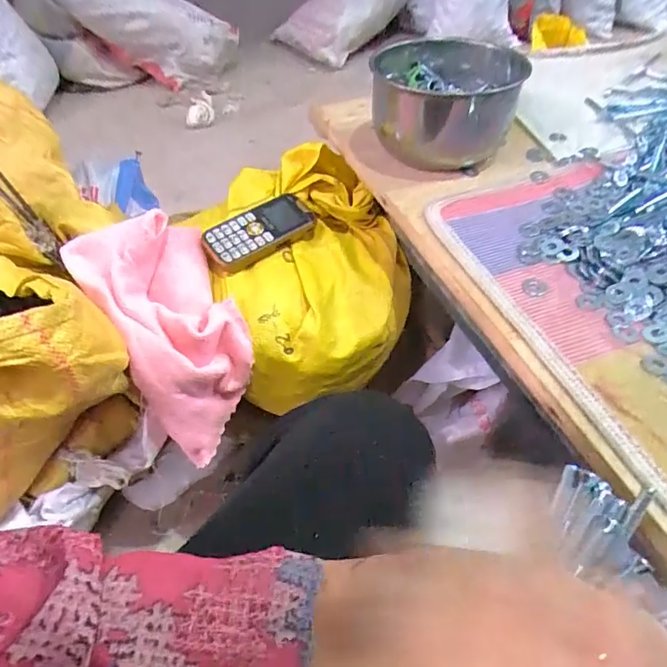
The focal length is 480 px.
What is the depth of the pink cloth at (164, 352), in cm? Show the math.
Edge pixels: (80, 235), (208, 463)
True span parallel to the image plane ≈ 26.8 cm
Span in the image = √((208 − 80)² + (463 − 235)²) = 261 px
Depth = focal length × true span ÷ span in the image = 480 × 26.8 ÷ 261 = 49.3 cm
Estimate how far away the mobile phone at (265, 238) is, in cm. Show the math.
Edge pixels: (208, 258), (308, 209)
True span parallel to the image plane ≈ 12.6 cm
Span in the image = √((308 − 208)² + (258 − 209)²) = 111 px
Depth = focal length × true span ÷ span in the image = 480 × 12.6 ÷ 111 = 54.5 cm
